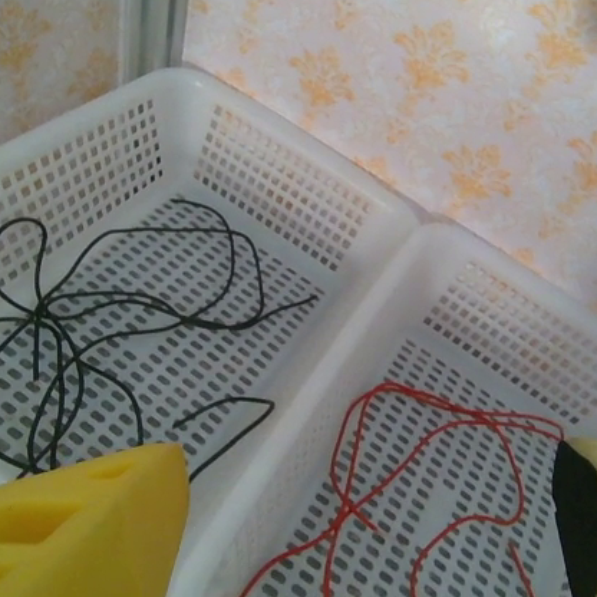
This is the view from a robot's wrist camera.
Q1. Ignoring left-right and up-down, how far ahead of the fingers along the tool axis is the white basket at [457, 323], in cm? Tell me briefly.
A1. 35.7 centimetres or so.

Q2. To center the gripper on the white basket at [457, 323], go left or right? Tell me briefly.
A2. Confirmed: right.

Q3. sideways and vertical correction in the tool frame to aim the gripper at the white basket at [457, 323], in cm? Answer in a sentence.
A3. Move the gripper 8.2 centimetres to the right and 19.5 centimetres down.

